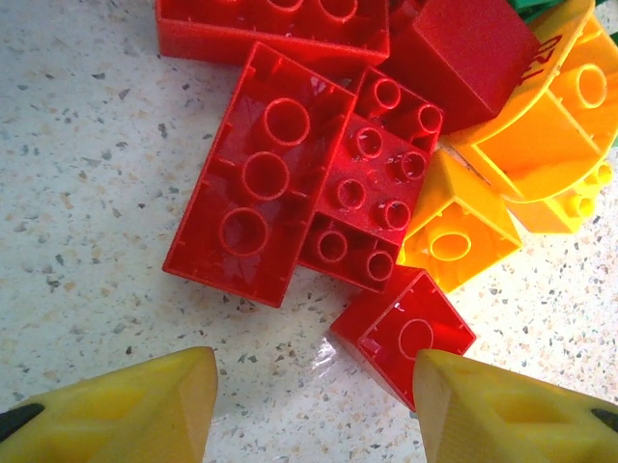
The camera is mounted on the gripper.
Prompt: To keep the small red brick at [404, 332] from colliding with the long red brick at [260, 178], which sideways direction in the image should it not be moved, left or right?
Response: left

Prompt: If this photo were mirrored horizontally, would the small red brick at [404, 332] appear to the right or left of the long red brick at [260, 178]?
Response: left

